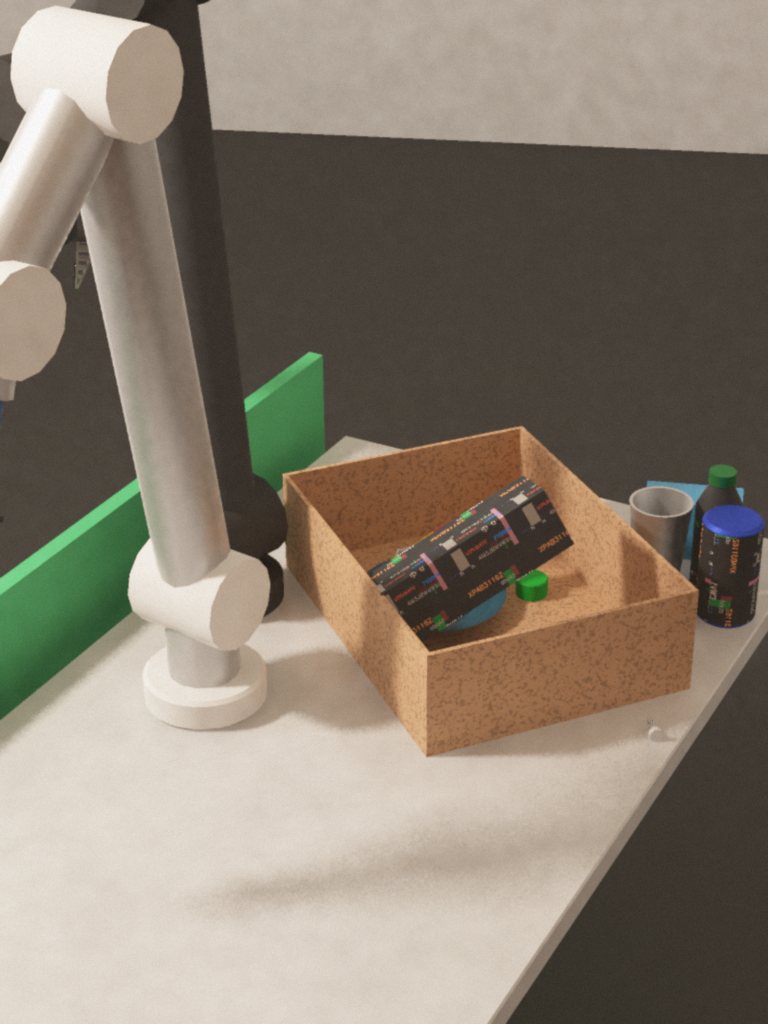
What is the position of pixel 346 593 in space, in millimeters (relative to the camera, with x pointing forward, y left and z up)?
(2019, 40, -86)

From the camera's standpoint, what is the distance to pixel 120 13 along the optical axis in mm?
1830

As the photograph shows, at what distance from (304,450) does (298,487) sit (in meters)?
0.329

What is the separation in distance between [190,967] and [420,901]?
214 mm

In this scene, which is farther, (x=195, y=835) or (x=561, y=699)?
(x=561, y=699)

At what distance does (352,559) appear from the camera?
198.5 centimetres

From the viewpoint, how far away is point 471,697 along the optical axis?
1.874 meters

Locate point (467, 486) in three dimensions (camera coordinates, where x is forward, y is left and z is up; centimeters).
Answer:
(225.3, -9.8, 3.0)

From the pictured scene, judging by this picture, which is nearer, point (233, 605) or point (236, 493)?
point (233, 605)

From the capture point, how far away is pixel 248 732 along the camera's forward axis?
1924mm

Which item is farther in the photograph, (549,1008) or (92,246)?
(549,1008)

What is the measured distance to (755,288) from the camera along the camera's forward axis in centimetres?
457.0

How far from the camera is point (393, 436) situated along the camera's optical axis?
3.905 metres

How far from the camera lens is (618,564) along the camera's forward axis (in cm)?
207.4

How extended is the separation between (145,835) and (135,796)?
61mm

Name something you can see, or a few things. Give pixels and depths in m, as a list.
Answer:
- box (473, 557): 1.936 m

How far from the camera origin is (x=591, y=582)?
7.042 feet

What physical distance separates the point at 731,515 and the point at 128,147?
0.810m
